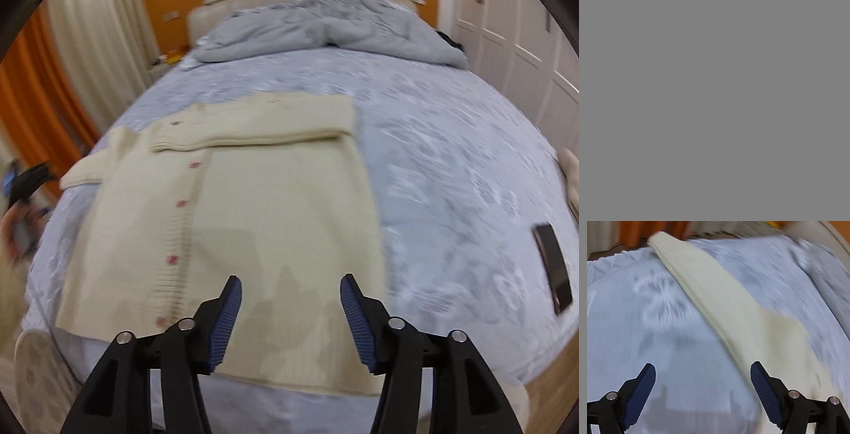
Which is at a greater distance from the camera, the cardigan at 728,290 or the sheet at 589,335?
The cardigan
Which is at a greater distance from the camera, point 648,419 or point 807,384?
Point 807,384
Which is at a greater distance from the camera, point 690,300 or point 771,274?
Point 771,274
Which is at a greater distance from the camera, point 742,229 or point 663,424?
Point 742,229
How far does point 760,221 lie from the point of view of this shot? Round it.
Approximately 51 inches
